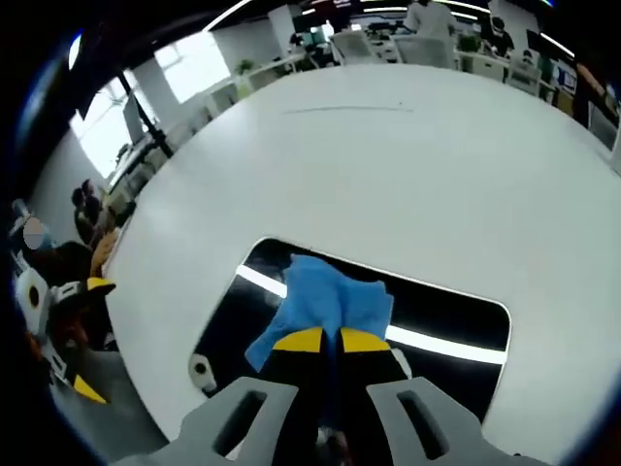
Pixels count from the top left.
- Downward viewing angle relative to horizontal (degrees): 50
